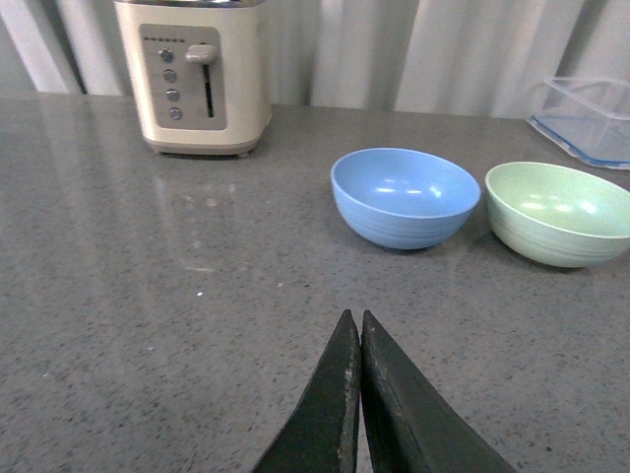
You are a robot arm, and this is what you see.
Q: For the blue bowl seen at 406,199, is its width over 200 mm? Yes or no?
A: No.
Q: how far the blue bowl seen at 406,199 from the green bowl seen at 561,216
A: Estimated: 154 mm.
